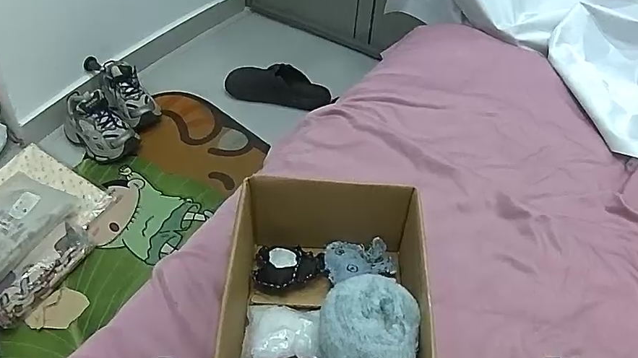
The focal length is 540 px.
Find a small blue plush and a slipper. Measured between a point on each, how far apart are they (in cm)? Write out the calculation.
Small blue plush: pixel (355, 258), depth ≈ 47.4 cm
Slipper: pixel (279, 85), depth ≈ 129.7 cm
Difference across the image ≈ 44.1 cm
Depth difference = 129.7 - 47.4 = 82.3 cm
Distance = sqrt(difference across the image^2 + depth difference^2) = sqrt(44.1^2 + 82.3^2) = 93.4 cm
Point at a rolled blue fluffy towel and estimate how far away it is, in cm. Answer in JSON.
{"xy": [366, 330], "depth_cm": 36.1}
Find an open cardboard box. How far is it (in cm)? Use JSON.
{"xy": [230, 302], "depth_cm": 37.6}
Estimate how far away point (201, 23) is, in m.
1.504
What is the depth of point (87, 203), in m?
1.033
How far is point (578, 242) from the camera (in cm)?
52.7
